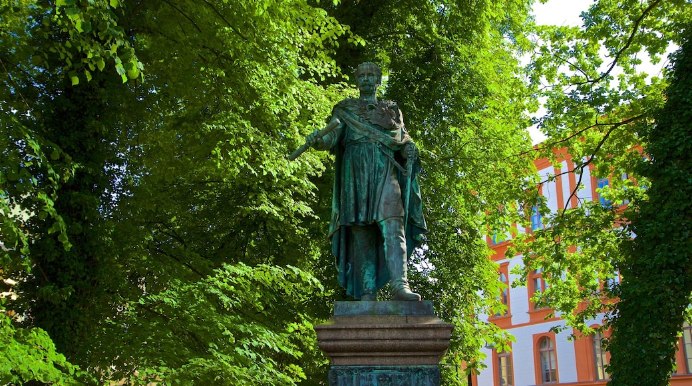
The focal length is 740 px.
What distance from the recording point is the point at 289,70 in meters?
11.0

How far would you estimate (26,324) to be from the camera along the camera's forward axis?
9.46 m

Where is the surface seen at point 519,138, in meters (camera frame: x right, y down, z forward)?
(4.06, -1.29, 17.28)

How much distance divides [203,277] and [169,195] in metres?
2.32

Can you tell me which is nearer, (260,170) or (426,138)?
(260,170)

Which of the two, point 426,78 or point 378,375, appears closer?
point 378,375

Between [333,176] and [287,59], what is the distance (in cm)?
347

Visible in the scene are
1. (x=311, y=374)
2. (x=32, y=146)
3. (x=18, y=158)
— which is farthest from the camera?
(x=311, y=374)

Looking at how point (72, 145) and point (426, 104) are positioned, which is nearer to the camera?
point (72, 145)

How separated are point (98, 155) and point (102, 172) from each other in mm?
307

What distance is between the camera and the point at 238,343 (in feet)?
33.7

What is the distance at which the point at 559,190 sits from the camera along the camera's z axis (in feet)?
119

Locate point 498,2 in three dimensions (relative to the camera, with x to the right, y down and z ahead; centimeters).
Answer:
(337, -422, 1636)

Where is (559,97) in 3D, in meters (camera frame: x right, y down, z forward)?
(4.97, -2.23, 17.22)

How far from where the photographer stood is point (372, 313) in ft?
16.7

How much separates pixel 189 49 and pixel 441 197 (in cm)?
612

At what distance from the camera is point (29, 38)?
955cm

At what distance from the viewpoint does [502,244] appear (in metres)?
41.3

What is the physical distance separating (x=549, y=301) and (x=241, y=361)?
10707 millimetres

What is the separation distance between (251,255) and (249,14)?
15.7ft

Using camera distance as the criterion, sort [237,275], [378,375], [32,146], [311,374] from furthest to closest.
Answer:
[311,374]
[237,275]
[32,146]
[378,375]

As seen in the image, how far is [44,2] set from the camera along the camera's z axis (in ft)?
32.4

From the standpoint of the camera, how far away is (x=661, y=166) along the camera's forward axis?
1463 centimetres
